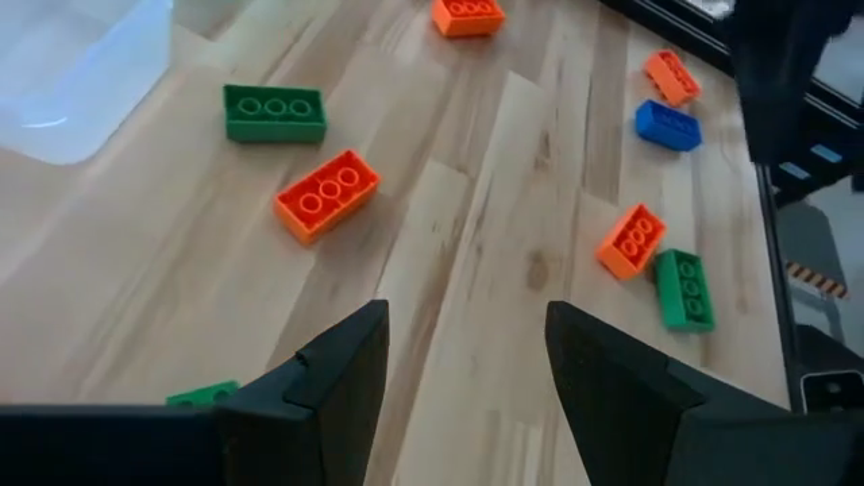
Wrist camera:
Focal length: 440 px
Operator: In the camera image, which side of the green block seen at (272, 114), left or right, is the one nearer the gripper?
Robot: right
Operator: If this photo were printed as a transparency, would the blue block seen at (667, 127) appear on the left or right when viewed face-down?
Robot: left
Operator: If the camera pans steadily, which direction, left or right, makes the blue block seen at (667, 127) drop out of view soonest?
Robot: left
Operator: Towing the blue block seen at (667, 127) and the green block seen at (272, 114) away from the lens together, is the green block seen at (272, 114) the trailing one?
Robot: yes
